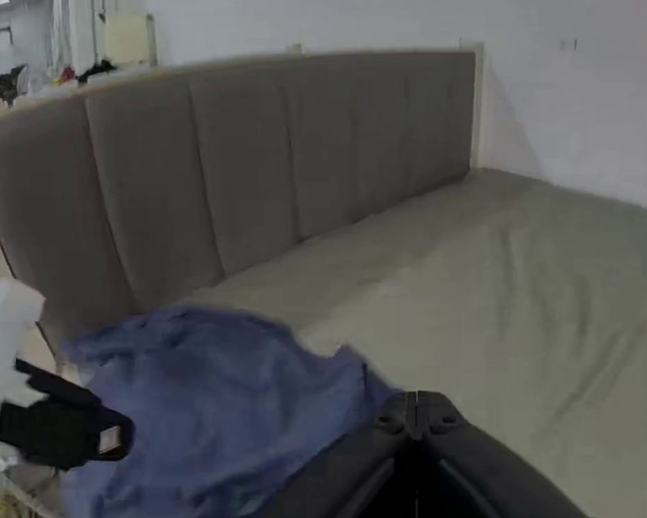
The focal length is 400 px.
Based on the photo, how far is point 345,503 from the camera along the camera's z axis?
0.07m

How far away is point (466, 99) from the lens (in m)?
0.94

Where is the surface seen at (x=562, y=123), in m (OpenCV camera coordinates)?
(0.618, -0.360, 0.867)

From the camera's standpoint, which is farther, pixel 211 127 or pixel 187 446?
pixel 211 127

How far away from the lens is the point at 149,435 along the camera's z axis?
1.280ft

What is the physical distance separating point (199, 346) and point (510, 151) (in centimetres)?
97.8

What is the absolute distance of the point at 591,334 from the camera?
44.2cm

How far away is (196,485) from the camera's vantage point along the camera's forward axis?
33.7cm

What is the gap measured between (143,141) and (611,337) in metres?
0.70

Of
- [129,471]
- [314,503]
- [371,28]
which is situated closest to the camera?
[314,503]

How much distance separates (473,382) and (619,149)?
78.1cm

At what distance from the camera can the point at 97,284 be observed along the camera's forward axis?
53.3cm

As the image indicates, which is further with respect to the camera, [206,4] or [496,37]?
[206,4]

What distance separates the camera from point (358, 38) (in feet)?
4.36

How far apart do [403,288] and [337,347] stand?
0.16m

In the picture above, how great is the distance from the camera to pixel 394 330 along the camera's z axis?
516 mm

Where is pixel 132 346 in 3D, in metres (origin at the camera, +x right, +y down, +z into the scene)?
(-0.265, 0.120, 0.507)

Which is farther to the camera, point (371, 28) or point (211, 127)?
point (371, 28)

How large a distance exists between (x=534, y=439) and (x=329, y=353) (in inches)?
10.41

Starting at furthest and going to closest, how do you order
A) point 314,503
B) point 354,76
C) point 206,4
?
point 206,4 → point 354,76 → point 314,503

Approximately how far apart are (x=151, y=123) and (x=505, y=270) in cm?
58.9

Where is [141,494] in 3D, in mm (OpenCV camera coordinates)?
(-188, 225, 325)

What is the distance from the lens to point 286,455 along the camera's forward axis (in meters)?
0.36
